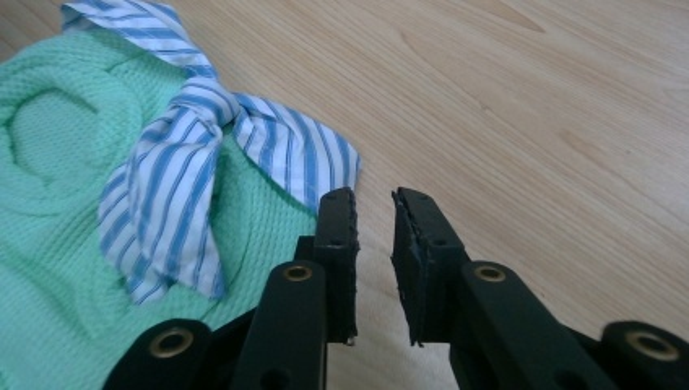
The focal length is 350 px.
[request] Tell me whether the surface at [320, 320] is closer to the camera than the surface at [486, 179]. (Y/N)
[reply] Y
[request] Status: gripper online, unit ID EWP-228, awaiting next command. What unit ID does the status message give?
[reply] EWP-228
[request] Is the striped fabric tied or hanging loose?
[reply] Tied in a knot
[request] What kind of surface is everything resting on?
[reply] It is resting on a light surface with a wood-grain look.
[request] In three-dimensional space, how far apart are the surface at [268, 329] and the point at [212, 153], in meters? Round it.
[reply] 0.06m
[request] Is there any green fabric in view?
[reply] Yes, there is a light green textured fabric on the left.
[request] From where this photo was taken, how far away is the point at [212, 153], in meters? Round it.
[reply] 0.10m
